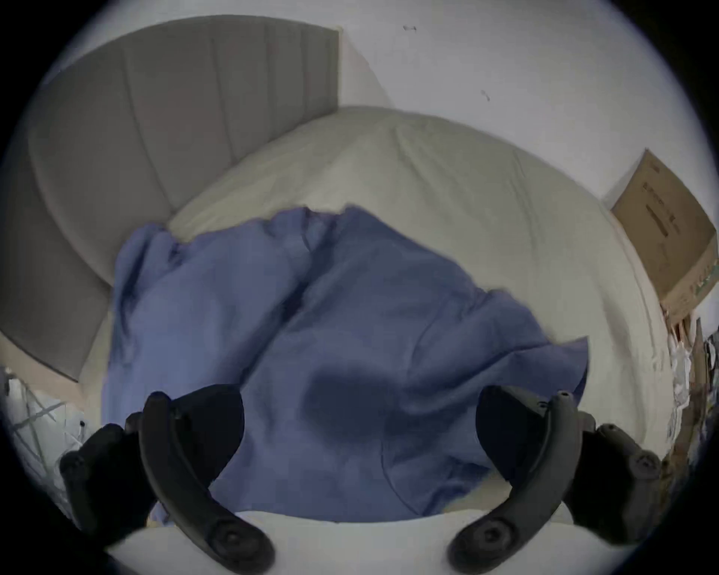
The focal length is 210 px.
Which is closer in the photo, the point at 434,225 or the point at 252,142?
the point at 434,225

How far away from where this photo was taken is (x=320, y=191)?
256mm

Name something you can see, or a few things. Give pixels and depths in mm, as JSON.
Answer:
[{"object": "shirt", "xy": [351, 331], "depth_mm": 147}]

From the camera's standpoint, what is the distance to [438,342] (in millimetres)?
146

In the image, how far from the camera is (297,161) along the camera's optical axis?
0.31m

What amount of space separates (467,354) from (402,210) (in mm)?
176

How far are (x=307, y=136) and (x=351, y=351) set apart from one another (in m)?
0.47

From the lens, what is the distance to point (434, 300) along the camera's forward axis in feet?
0.54

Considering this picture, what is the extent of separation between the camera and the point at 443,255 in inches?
7.72

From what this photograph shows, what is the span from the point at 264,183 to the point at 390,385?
12.03 inches

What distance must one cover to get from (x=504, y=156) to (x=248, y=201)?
65.7 cm

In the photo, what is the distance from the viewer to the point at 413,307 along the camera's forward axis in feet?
0.53

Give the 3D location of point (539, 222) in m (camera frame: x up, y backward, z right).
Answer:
(0.111, -0.264, 0.303)

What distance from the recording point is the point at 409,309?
16.0cm

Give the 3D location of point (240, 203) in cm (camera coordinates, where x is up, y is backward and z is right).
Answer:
(11.5, -24.4, -16.2)

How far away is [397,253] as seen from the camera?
188mm

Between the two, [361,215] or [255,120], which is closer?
[361,215]

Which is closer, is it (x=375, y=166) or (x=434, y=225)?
(x=434, y=225)
